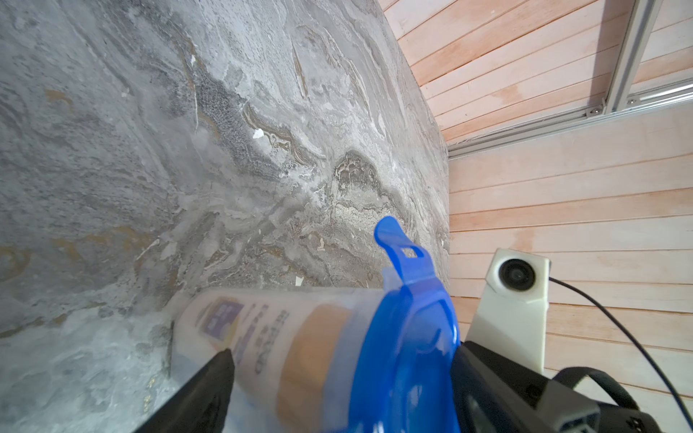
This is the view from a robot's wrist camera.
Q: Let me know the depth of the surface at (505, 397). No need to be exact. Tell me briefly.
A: Looks like 3 inches.
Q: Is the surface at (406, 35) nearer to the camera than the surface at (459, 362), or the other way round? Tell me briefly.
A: The surface at (459, 362), I think.
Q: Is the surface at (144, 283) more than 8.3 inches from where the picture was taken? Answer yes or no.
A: No.
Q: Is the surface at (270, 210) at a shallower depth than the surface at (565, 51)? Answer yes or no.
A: Yes.
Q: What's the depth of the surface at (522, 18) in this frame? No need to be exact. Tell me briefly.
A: 18 inches.
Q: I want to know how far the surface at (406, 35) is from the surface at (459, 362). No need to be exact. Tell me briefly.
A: Straight line: 24 inches.
